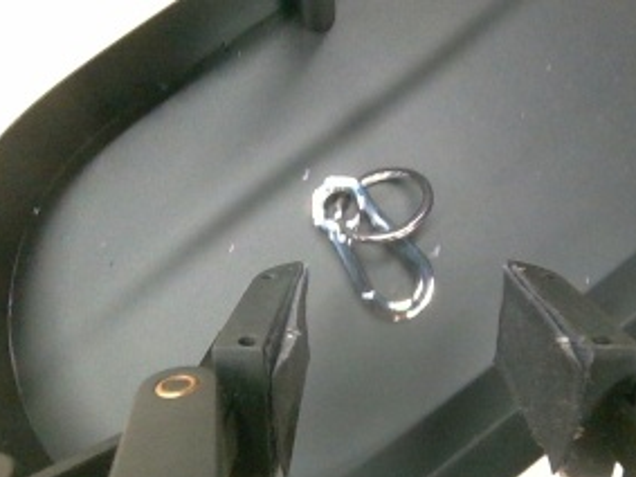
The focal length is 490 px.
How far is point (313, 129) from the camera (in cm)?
15.8
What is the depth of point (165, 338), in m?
0.152
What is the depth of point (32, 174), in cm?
14.3
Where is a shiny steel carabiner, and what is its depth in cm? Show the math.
Location: (342, 185)
Endpoints: (372, 174), (375, 309)
Span in pixels = sqrt((375 - 372)^2 + (309 - 174)^2) = 135 px
Actual span: about 4.3 cm
Depth = focal length * actual span / span in pixels = 490 * 4.3 / 135 = 15.6 cm
